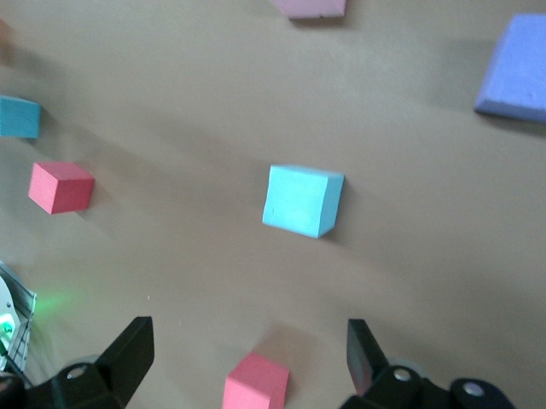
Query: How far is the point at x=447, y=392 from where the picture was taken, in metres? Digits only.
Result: 0.103
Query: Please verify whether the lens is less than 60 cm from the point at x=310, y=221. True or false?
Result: True
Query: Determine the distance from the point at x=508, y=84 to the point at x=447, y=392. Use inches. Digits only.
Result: 9.2
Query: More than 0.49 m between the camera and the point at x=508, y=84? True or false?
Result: False
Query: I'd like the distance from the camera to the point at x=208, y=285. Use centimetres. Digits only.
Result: 45.8
